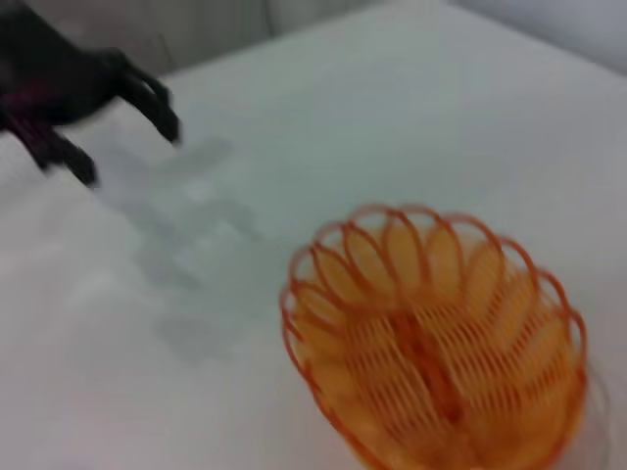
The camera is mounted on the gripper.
> What's the distance from my viewpoint to point (392, 191)? Answer in meters. Digits only.
0.491
> Measure how far point (334, 166) and point (392, 191) are from each other. Answer in meters. Digits only.
0.068
> What distance separates point (312, 164) from point (169, 446)? Answer in meters. Digits only.
0.286
